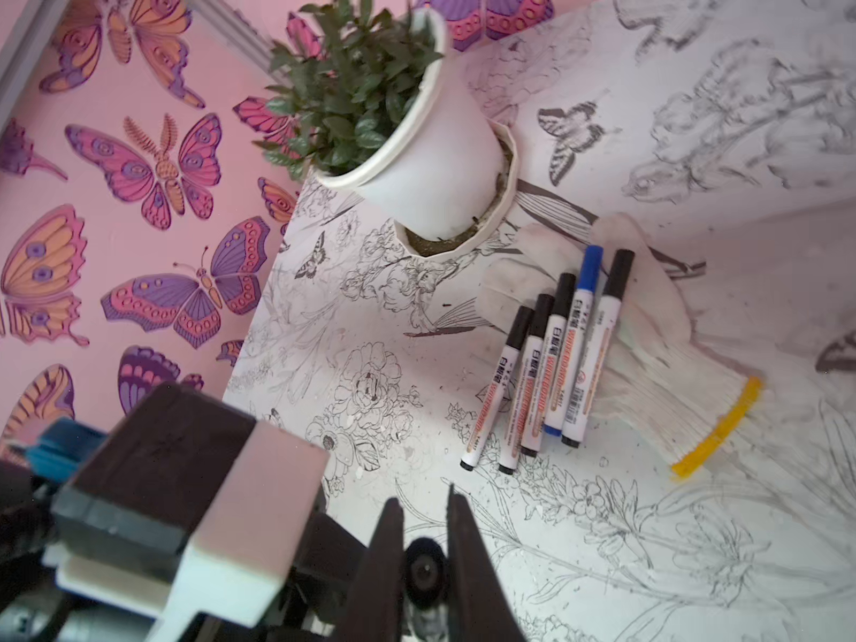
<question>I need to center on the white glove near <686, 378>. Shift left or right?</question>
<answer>Right.</answer>
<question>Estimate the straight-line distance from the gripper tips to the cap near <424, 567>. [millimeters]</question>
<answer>About 14 millimeters.</answer>
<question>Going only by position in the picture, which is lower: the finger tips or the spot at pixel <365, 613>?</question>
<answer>The spot at pixel <365, 613>.</answer>
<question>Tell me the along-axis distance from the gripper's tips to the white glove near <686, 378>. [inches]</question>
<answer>About 5.0 inches.</answer>
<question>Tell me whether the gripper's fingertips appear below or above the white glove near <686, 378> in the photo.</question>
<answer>Below.</answer>
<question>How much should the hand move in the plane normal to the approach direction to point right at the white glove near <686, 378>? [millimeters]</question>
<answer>Right: 166 millimeters; down: 48 millimeters.</answer>
